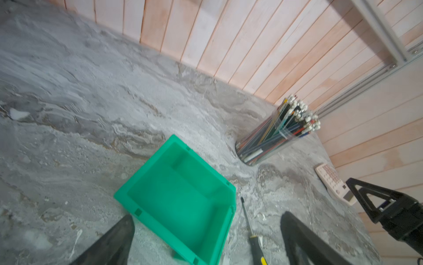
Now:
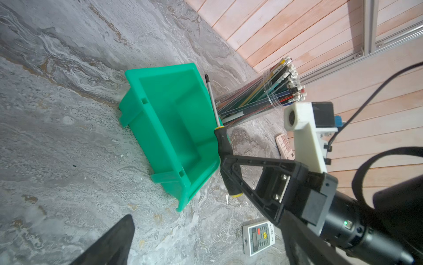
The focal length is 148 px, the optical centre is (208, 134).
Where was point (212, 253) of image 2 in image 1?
out of view
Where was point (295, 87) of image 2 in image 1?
[303, 119]
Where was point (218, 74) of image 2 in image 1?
[237, 119]
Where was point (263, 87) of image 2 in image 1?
[274, 125]
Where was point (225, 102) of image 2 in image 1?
[244, 143]
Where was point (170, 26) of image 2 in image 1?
[192, 94]
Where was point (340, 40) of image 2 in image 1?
[362, 59]
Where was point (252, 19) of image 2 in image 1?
[261, 68]
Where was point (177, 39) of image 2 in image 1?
[198, 101]
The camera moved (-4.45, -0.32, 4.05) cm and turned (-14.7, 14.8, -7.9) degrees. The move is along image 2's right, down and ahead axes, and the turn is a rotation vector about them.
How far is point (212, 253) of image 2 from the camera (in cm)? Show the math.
Same point in image 1: out of view, so can't triangulate
Depth ≈ 26.9 cm
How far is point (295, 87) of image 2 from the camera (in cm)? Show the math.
Same point in image 1: (303, 119)
Lens distortion: small
Without the rotation = (303, 119) rotated by (14.7, -14.8, 7.9) degrees = (262, 93)
Parallax in x = 262 − 295 = -33 px
Pixels from centre = 262 − 208 = 54 px
Depth = (focal length × move right − pixels from centre × move ahead) / parallax = (148 × (-4.45) − 54 × 4.05) / (-33) = (-658.6 − 218.7) / (-33) = -877.3 / (-33) = 26.6 cm
